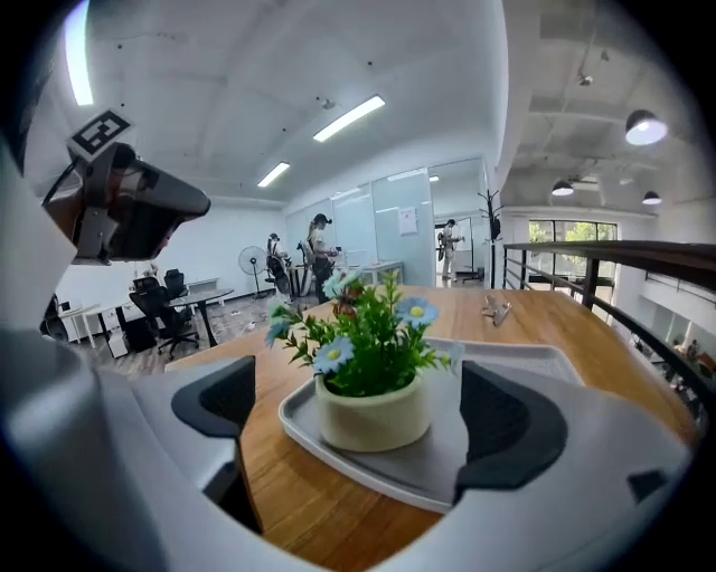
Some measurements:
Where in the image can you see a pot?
371,410
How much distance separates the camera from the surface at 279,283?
3.47 m from the camera.
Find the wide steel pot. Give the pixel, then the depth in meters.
I don't see any wide steel pot in this image.
